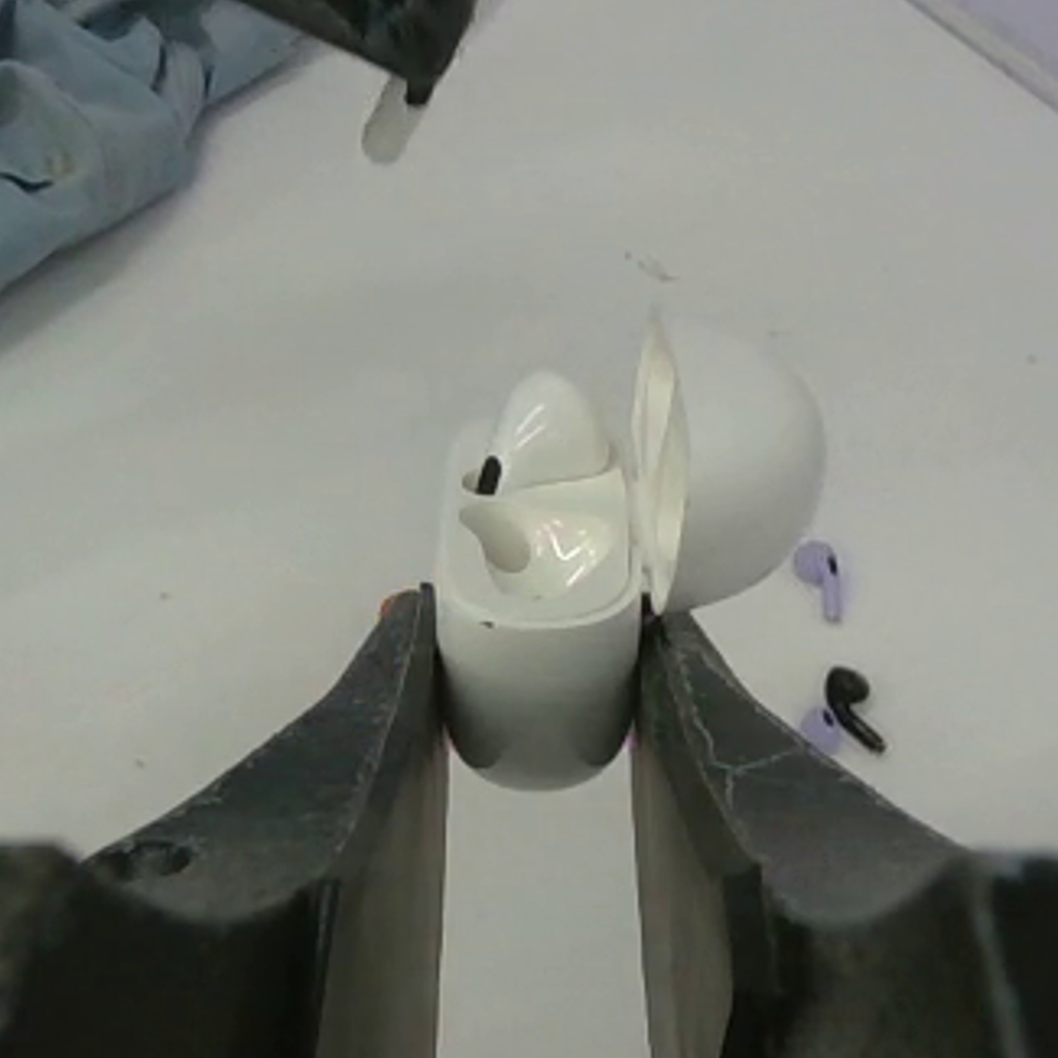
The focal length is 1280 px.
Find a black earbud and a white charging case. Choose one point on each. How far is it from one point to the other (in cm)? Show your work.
Black earbud: at (848, 688), depth ≈ 43.7 cm
White charging case: at (551, 564), depth ≈ 12.6 cm
Difference across the image ≈ 11.9 cm
Depth difference = 43.7 - 12.6 = 31.1 cm
Straight-line distance = √(difference across the image² + depth difference²) = √(11.9² + 31.1²) = 33.3 cm
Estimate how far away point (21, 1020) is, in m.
0.036
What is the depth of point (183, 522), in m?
0.488
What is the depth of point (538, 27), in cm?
73.5
